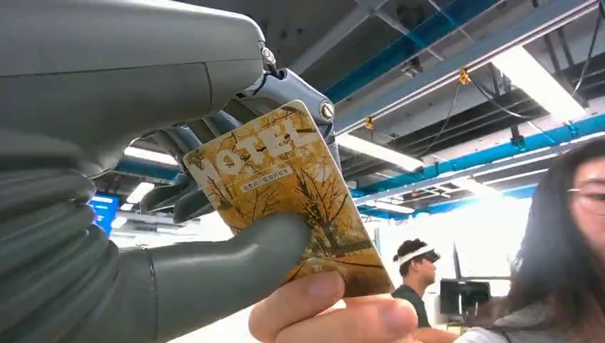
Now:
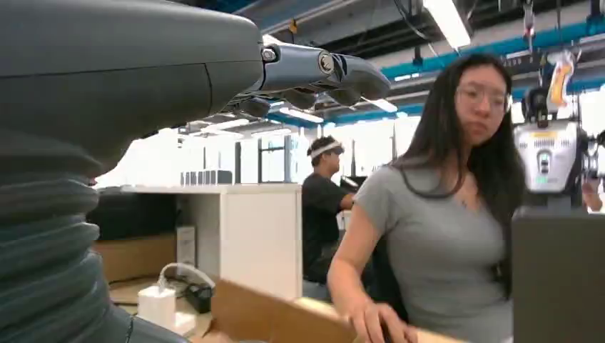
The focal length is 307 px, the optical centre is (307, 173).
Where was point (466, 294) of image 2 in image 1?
out of view
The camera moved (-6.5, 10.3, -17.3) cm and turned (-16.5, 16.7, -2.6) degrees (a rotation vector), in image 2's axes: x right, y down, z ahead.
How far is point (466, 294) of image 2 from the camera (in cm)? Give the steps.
Same point in image 1: out of view, so can't triangulate
Depth by eye ≈ 66.4 cm
